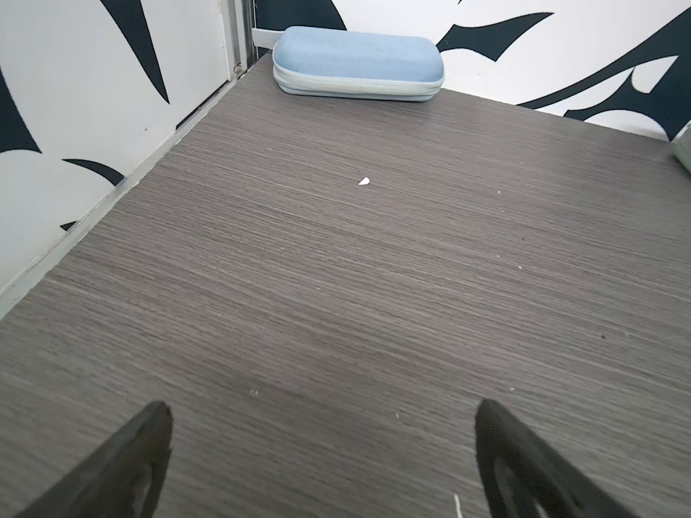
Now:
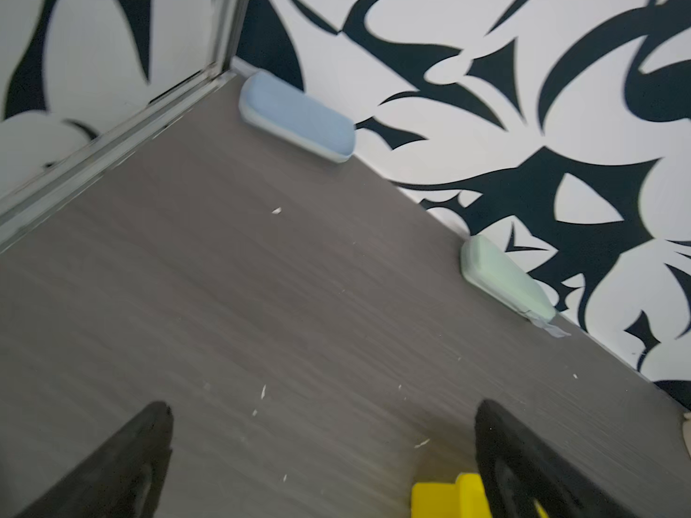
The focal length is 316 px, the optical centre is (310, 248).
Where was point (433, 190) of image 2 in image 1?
[580, 90]
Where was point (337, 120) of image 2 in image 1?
[407, 43]
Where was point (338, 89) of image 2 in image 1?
[394, 12]
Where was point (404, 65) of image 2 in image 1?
out of view
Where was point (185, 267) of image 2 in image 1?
[248, 298]
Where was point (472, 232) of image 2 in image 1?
[671, 128]
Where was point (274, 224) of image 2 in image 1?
[366, 199]
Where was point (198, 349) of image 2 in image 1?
[301, 441]
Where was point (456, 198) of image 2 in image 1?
[628, 84]
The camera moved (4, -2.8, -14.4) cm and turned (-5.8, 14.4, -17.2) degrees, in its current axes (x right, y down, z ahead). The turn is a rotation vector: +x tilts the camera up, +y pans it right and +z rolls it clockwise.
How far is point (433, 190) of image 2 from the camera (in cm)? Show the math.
Same point in image 1: (580, 90)
Lens distortion: small, but non-square pixels can throw off triangulation
Depth ≈ 55.9 cm
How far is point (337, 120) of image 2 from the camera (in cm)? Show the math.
Same point in image 1: (407, 43)
Lens distortion: small, but non-square pixels can throw off triangulation
Depth ≈ 48.4 cm
